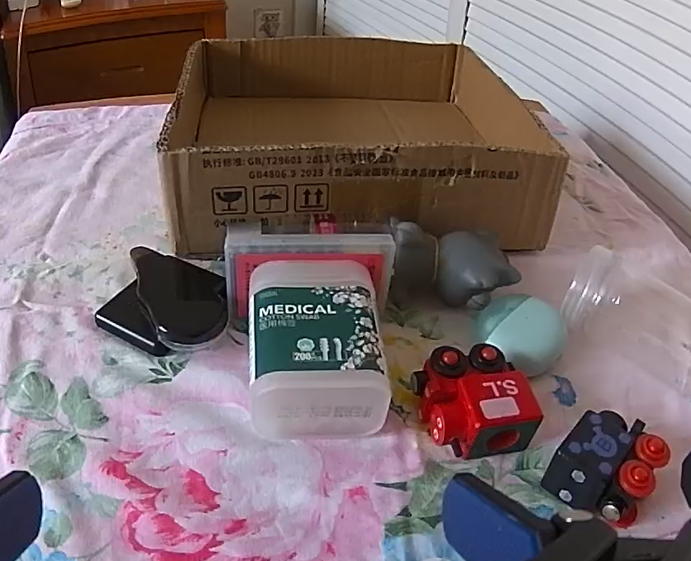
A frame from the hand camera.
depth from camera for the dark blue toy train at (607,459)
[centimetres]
Around 25.1 centimetres.

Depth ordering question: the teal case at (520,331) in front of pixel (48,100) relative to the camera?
Yes.

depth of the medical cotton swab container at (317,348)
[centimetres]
Around 27.2 centimetres.

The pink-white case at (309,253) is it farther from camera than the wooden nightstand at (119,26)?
No.

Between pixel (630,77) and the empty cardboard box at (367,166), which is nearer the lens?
The empty cardboard box at (367,166).

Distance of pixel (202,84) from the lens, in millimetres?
Around 525 millimetres.

